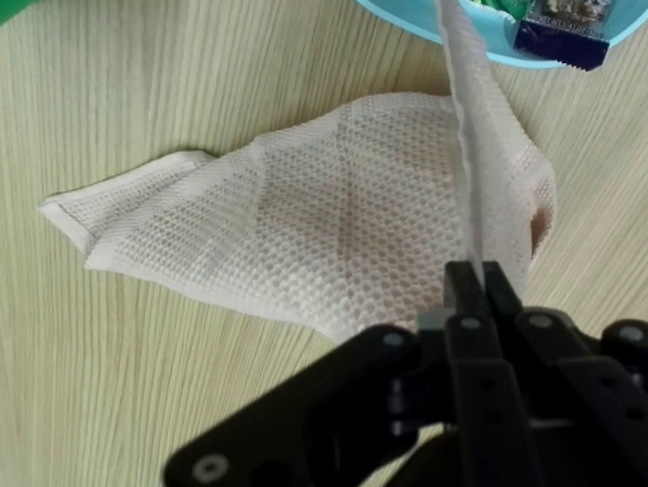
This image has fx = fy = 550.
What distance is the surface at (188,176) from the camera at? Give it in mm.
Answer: Its depth is about 357 millimetres.
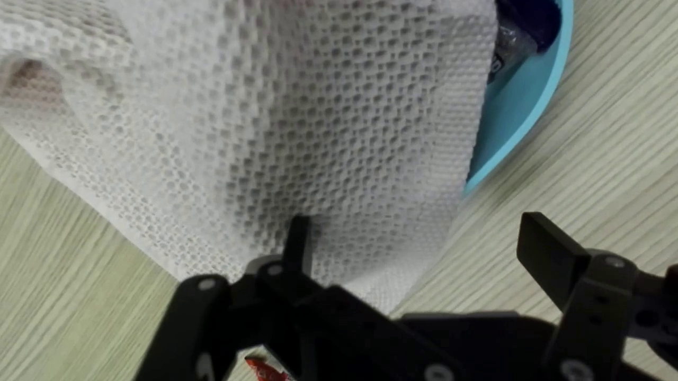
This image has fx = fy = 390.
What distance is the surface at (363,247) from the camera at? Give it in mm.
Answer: Its depth is about 165 millimetres.
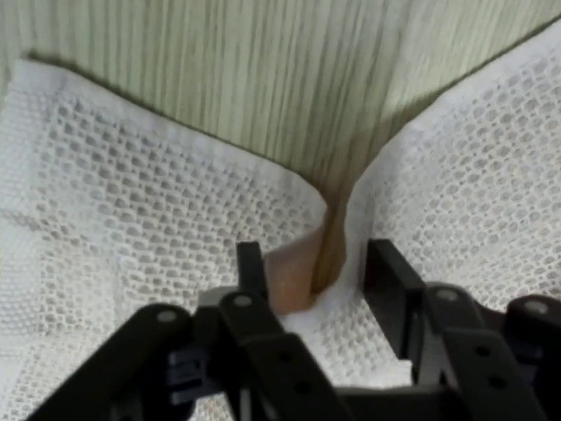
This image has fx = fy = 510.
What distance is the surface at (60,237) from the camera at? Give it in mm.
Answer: Its depth is about 194 millimetres.
